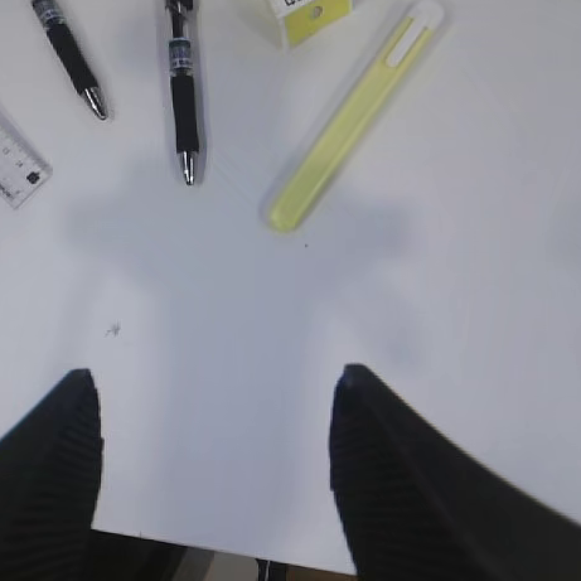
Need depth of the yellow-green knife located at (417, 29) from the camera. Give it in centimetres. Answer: about 28.9 centimetres
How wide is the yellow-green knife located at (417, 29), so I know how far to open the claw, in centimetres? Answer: about 1.6 centimetres
